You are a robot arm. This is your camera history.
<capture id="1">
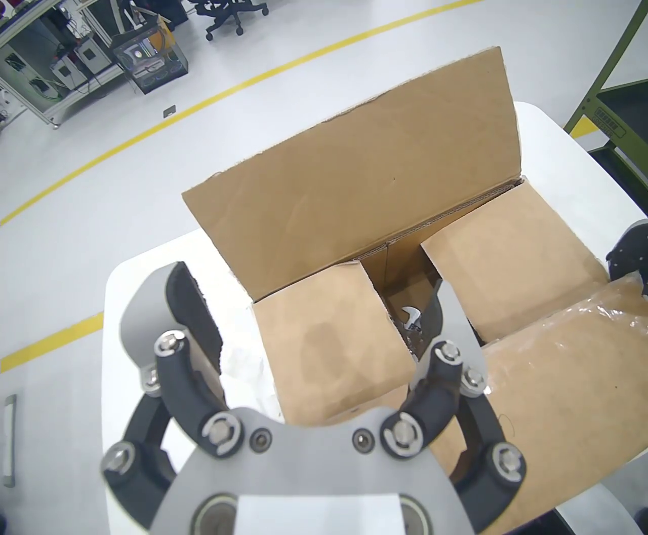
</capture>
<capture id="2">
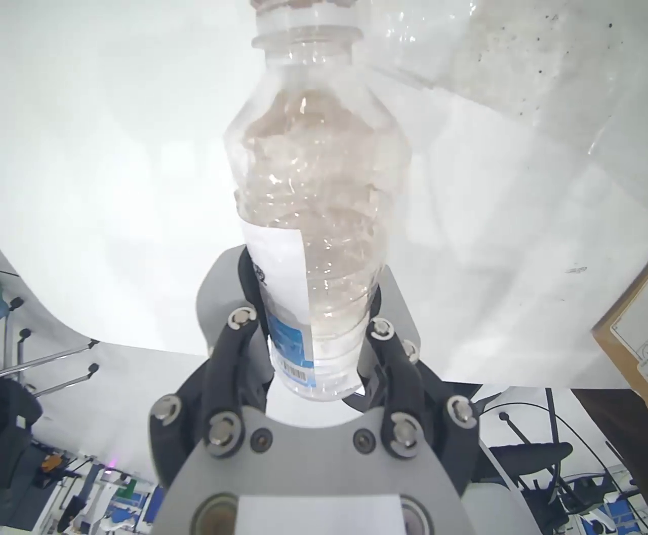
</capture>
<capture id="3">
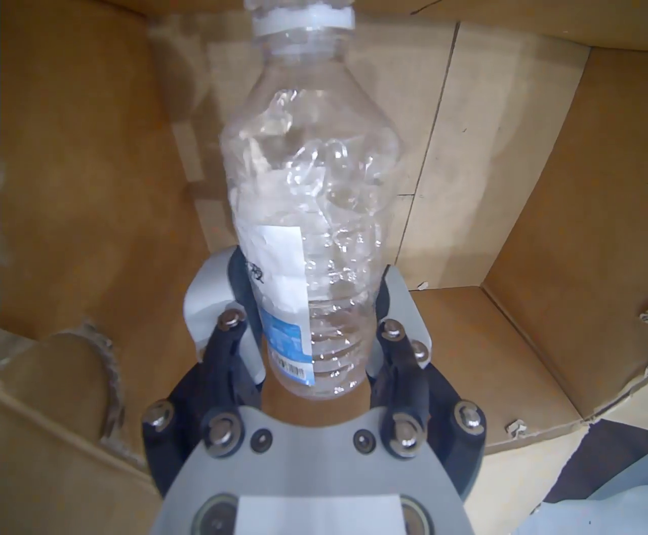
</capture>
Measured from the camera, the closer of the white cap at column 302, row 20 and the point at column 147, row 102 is the white cap at column 302, row 20.
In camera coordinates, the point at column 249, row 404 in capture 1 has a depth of 36.9 centimetres.
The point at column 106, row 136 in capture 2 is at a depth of 11.6 centimetres.
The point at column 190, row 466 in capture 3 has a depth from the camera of 5.5 centimetres.
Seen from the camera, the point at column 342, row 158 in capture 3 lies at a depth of 6.8 centimetres.
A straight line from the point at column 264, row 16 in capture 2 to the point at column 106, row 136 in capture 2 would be 9.7 centimetres long.
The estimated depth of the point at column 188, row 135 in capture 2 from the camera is 11.5 centimetres.
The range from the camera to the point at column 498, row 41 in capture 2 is 8.4 centimetres.
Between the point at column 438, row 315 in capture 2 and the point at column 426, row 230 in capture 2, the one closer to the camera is the point at column 426, row 230 in capture 2.
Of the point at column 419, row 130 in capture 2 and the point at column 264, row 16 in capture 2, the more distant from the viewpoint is the point at column 419, row 130 in capture 2.
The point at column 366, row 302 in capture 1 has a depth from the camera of 22.2 centimetres.
